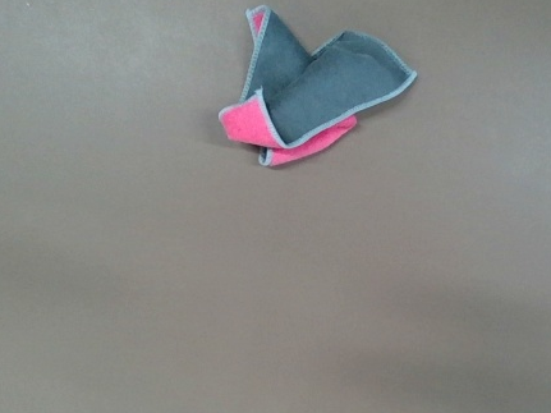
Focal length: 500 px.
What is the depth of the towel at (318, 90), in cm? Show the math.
Actual size ≈ 12.6 cm
Edges: (299, 158), (333, 37)
Size in the image = √((333 - 299)² + (158 - 37)²) = 126 px
Distance = focal length · actual size / size in the image = 500 · 12.6 / 126 = 50.0 cm
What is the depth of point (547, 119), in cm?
51.8
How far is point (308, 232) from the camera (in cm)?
55.3
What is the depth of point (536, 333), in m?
0.574
